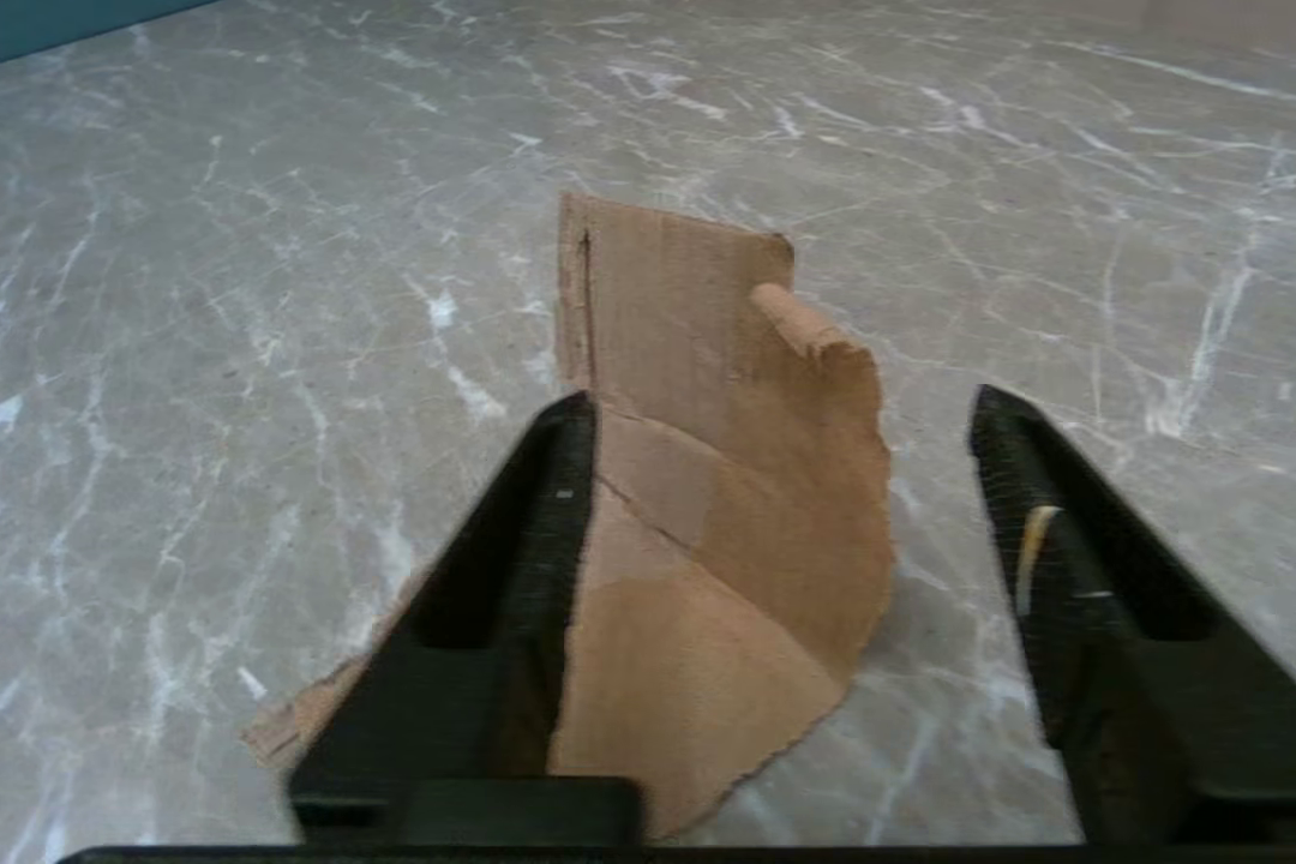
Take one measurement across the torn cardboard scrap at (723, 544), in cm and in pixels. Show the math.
Physical size ≈ 8.1 cm
Edges: (719, 799), (728, 227)
Size in pixels = √((728 − 719)² + (799 − 227)²) = 572 px
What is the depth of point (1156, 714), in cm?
6.5
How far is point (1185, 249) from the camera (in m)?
0.206
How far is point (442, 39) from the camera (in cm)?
35.4
